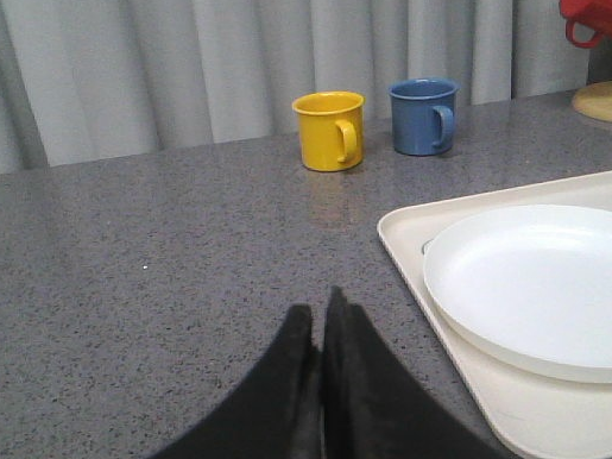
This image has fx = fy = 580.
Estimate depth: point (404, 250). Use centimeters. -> 46.3 centimeters.
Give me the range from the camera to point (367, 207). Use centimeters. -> 54.2 centimeters.
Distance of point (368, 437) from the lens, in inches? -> 2.9 inches.
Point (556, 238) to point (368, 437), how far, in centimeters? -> 41.8 centimeters.
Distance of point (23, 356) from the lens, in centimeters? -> 40.0 centimeters.
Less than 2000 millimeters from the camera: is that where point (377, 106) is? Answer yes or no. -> Yes.
